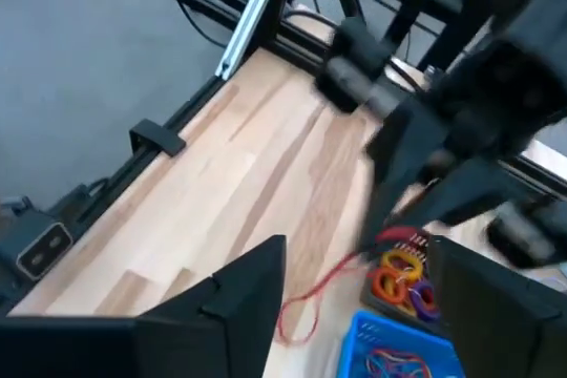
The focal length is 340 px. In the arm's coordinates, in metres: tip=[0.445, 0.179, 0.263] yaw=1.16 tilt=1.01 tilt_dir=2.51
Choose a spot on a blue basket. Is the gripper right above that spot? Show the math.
Blue basket: pixel (377, 332)
Spot straight below the gripper: (238, 366)
Error right in the image ≈ 0.132 m
Error up in the image ≈ 0.033 m
Image right, in the arm's axes = (cos(yaw), sin(yaw)) = (cos(1.16), sin(1.16)) = (0.399, 0.917)
Image up, in the arm's axes = (-sin(yaw), cos(yaw)) = (-0.917, 0.399)
Move = error right × image right + error up × image up = 0.132 × (0.399, 0.917) + 0.033 × (-0.917, 0.399) = (0.022, 0.134) m
New position = tip + move = (0.445, 0.179) + (0.022, 0.134) = (0.467, 0.313) m
Distance to move = √(0.022² + 0.134²) = 0.136 m
Lined up (within 0.02 m)? 0.136 ≥ 0.02, so no
